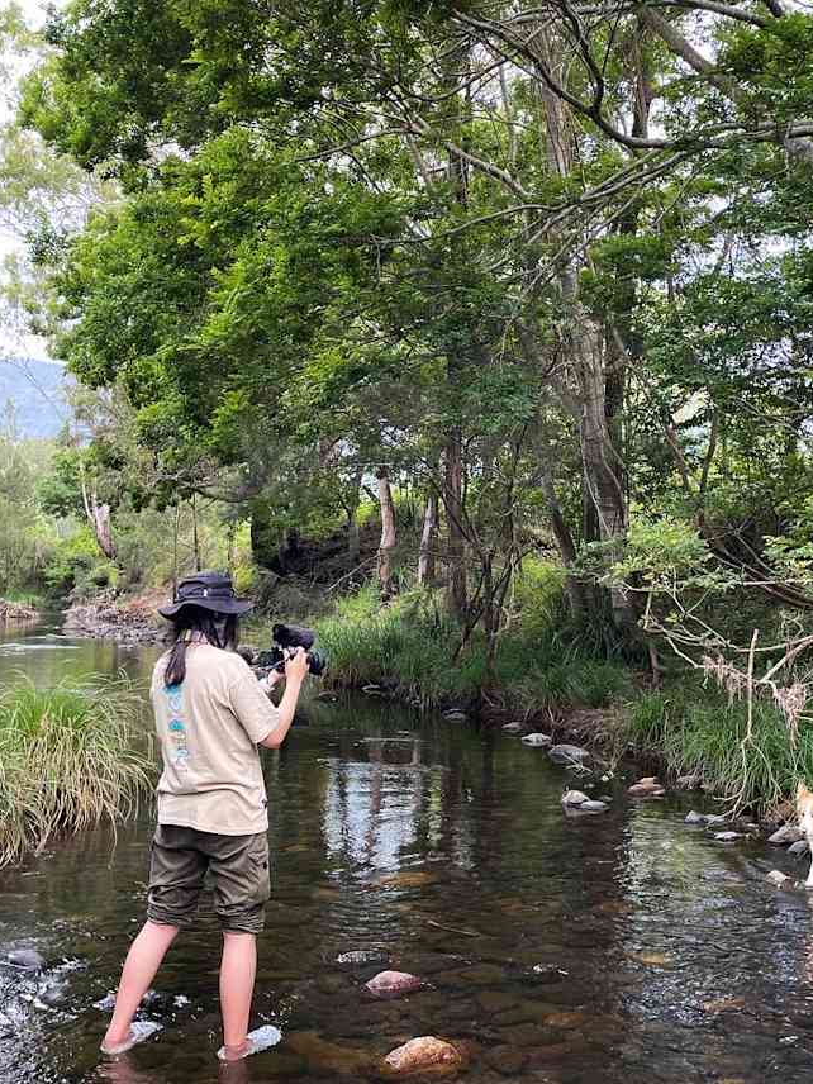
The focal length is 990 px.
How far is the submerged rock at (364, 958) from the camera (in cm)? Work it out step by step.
Endpoints: (335, 958), (386, 956)
True span ≈ 28.7 cm
Apparent span = √((386 − 335)² + (958 − 956)²) = 51 px
Depth = focal length × true span / apparent span = 990 × 28.7 / 51 = 557.1 cm
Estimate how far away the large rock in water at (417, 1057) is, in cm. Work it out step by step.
Endpoints: (382, 1060), (463, 1054)
True span ≈ 35.6 cm
Apparent span = √((463 − 382)² + (1060 − 1054)²) = 81 px
Depth = focal length × true span / apparent span = 990 × 35.6 / 81 = 435.1 cm
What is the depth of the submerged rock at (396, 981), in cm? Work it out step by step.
Endpoints: (364, 989), (420, 979)
True span ≈ 29.6 cm
Apparent span = √((420 − 364)² + (989 − 979)²) = 57 px
Depth = focal length × true span / apparent span = 990 × 29.6 / 57 = 514.1 cm
